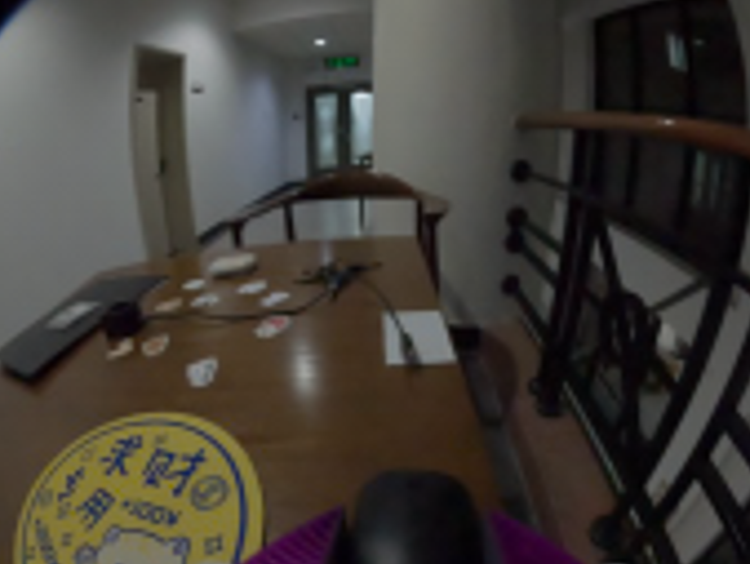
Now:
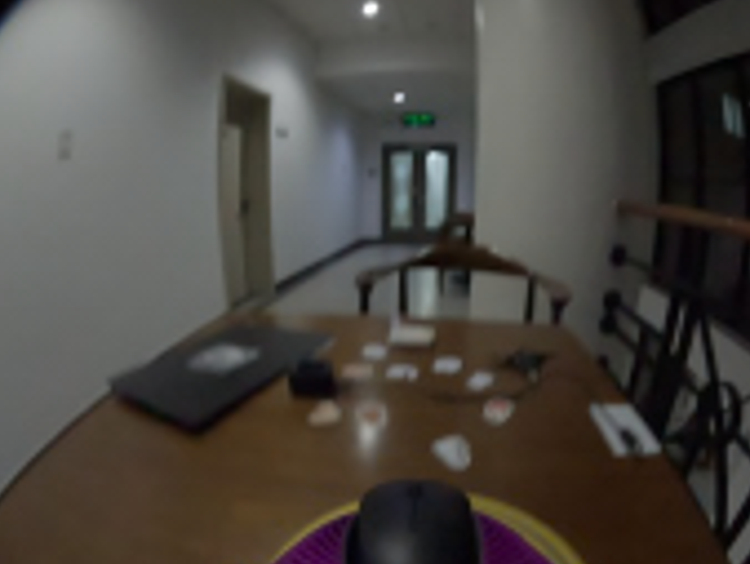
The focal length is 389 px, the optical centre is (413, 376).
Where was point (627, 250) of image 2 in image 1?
[532, 166]
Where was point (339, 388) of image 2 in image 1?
[142, 324]
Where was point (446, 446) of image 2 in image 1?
[197, 367]
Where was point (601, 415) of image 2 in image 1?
[390, 322]
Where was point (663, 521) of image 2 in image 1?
[407, 448]
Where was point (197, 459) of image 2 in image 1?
[28, 405]
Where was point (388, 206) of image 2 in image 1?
[313, 147]
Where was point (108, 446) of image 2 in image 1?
out of view
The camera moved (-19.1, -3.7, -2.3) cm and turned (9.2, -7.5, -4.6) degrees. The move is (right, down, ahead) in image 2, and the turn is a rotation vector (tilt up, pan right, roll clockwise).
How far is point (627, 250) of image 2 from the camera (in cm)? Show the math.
In image 1: (532, 166)
Lens distortion: too large to triangulate
Estimated depth ≈ 137.7 cm
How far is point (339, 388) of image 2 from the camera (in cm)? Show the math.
In image 1: (142, 324)
Lens distortion: too large to triangulate
Estimated depth ≈ 47.5 cm
